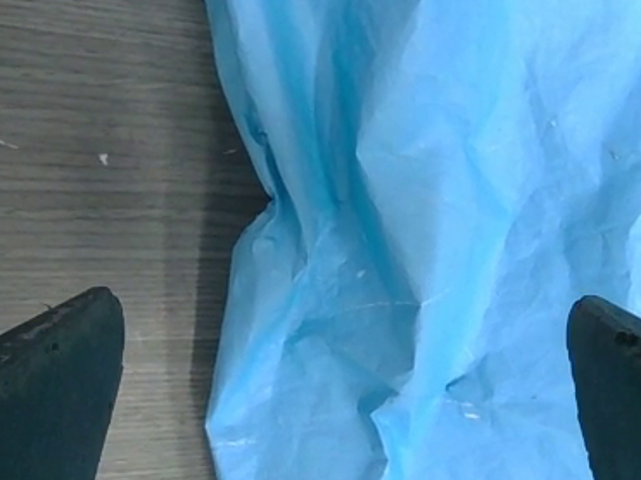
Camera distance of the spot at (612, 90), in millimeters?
199mm.
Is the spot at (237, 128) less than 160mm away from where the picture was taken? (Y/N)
N.
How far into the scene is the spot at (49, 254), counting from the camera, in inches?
8.4in.
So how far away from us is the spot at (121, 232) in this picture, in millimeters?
219mm.
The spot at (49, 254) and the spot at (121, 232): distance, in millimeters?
21mm.
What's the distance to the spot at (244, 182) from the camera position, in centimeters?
22.8cm.
